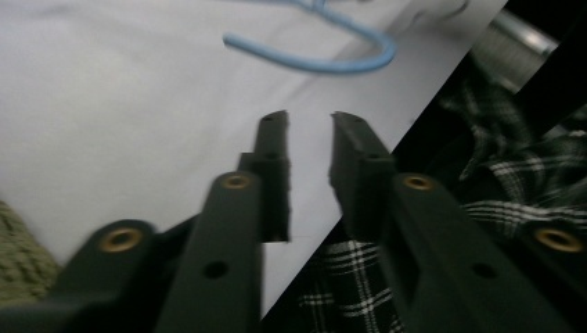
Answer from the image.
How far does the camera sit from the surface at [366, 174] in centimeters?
The surface at [366, 174] is at a depth of 8.3 centimetres.

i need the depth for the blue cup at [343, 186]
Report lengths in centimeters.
I don't see any blue cup in this image.

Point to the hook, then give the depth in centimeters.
[332, 65], 22.3 centimetres

